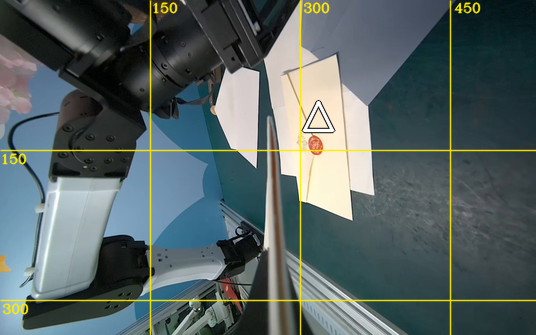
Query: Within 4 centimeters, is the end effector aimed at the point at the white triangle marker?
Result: no
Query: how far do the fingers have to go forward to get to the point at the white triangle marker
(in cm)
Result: 21.5 centimeters
